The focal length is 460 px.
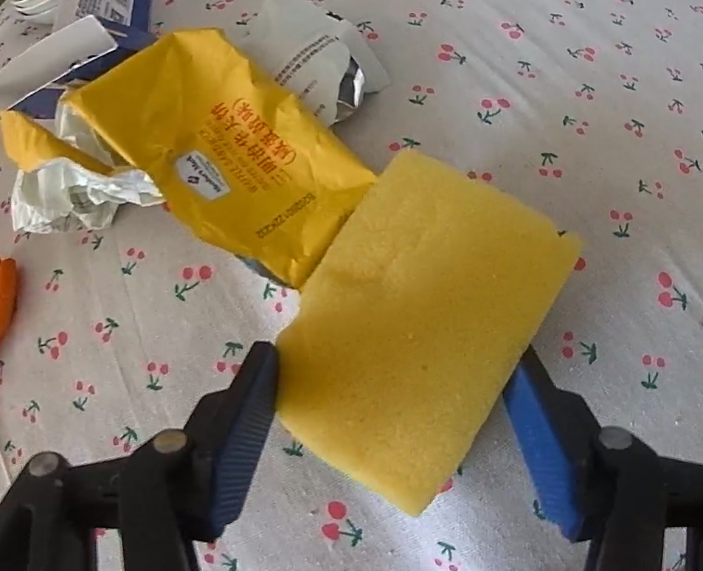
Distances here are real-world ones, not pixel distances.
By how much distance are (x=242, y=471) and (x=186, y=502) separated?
0.018 meters

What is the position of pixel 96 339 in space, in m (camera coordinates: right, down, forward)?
(-0.110, 0.026, 0.173)

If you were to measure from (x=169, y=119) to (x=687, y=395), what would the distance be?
21.4cm

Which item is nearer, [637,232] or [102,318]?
[637,232]

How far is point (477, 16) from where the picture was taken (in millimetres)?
210

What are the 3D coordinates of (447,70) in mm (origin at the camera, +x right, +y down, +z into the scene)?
(45, -102, 194)

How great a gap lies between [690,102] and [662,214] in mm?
88

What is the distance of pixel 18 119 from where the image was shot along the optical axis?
0.124m

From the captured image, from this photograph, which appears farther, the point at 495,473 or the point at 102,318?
the point at 102,318

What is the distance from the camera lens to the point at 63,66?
5.77 inches

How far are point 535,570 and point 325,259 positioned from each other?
118 mm

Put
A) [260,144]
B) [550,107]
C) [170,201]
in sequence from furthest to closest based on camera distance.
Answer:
[550,107] → [260,144] → [170,201]

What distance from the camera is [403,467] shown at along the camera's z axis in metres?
0.108

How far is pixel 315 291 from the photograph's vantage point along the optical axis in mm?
123

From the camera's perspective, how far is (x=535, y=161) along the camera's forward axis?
17.1 centimetres

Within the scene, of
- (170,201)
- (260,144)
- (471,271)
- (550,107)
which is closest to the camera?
(471,271)

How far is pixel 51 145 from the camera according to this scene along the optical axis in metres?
0.127

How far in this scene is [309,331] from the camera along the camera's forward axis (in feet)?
0.394

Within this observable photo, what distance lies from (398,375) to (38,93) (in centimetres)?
18.7

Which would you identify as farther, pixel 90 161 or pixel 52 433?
pixel 52 433

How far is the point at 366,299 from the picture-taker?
0.119 m

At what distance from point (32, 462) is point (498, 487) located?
127 millimetres

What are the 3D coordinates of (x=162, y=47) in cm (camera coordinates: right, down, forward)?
(-7.3, -8.7, 14.3)
